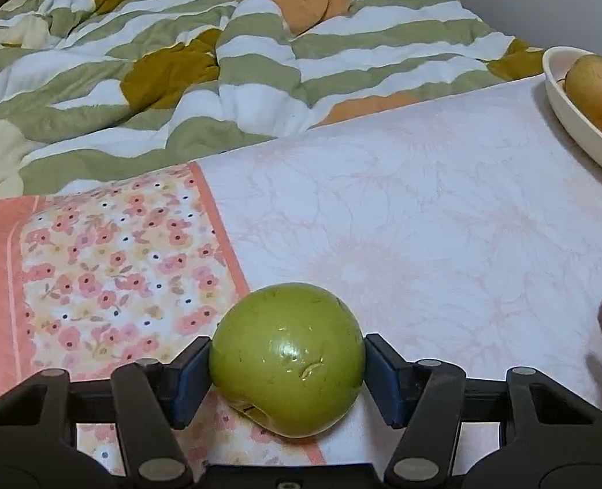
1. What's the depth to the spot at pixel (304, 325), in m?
0.128
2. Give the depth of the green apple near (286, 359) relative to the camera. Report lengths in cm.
12.3
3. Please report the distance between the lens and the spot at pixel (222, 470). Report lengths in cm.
6.2
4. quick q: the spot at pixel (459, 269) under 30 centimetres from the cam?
Yes
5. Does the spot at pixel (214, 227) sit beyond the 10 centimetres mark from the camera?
Yes
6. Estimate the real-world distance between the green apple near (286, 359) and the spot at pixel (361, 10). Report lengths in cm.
84.0
